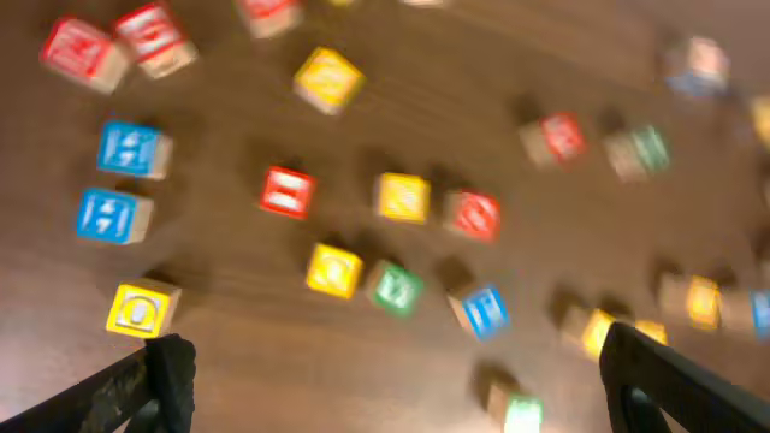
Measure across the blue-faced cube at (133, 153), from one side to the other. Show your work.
Physical size ≈ 3.1 cm
Edges: (130, 174), (139, 127)
Size in pixels = √((139 - 130)² + (174 - 127)²) = 48 px
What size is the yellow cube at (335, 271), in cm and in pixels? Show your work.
Physical size ≈ 3.5 cm
Edges: (311, 264), (358, 279)
Size in pixels = √((358 - 311)² + (279 - 264)²) = 49 px
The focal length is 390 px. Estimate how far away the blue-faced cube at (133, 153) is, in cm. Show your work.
Depth = focal length × physical size / size in pixels = 390 × 3.1 / 48 = 25.2 cm
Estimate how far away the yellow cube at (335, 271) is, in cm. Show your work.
Depth = focal length × physical size / size in pixels = 390 × 3.5 / 49 = 27.9 cm
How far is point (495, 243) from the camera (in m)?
0.340
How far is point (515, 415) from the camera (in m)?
0.312
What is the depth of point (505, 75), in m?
0.342
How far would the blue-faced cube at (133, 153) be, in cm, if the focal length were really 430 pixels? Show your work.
Depth = focal length × physical size / size in pixels = 430 × 3.1 / 48 = 27.8 cm
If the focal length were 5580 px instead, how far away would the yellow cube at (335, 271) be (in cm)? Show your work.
Depth = focal length × physical size / size in pixels = 5580 × 3.5 / 49 = 398.6 cm
